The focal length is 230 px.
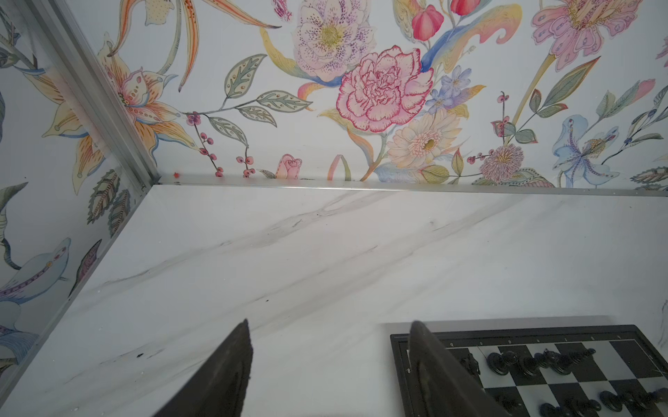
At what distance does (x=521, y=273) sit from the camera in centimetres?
35.9

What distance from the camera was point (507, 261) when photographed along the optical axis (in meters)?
0.37

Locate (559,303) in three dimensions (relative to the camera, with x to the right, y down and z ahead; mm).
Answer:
(324, 133, 331)

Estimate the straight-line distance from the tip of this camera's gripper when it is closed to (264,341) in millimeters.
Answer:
221

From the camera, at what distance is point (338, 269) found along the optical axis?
34.4cm

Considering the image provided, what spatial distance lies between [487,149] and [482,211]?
0.424 ft

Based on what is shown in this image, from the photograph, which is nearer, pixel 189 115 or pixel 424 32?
pixel 424 32

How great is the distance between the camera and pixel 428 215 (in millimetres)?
427

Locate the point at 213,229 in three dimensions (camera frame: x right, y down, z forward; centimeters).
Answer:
(-18.8, 4.0, 37.7)

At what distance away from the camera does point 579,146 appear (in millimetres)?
490

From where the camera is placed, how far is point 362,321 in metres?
0.30

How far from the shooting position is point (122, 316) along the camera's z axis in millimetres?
283

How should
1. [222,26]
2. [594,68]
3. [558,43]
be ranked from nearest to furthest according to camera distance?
[222,26], [558,43], [594,68]

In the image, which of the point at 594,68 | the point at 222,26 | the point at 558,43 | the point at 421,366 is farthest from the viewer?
the point at 594,68

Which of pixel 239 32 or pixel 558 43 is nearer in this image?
pixel 239 32

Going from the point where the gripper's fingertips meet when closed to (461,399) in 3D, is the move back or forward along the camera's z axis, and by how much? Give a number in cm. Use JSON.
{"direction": "back", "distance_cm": 3.4}

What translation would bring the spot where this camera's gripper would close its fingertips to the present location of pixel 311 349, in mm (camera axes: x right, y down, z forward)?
(-22, 109, 178)

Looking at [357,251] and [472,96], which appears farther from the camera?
[472,96]

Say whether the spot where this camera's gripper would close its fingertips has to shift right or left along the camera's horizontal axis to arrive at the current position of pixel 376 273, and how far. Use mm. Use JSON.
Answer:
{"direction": "right", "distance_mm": 69}

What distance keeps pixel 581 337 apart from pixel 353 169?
0.40m

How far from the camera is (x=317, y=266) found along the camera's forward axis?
13.58 inches

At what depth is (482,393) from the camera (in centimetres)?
6.1

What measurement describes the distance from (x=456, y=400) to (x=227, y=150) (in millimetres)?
476

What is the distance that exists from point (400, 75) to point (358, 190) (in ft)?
0.65

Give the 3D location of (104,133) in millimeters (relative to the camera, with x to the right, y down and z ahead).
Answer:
(-367, -106, 381)

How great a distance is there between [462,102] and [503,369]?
1.236 feet

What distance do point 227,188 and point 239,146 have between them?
0.08 m
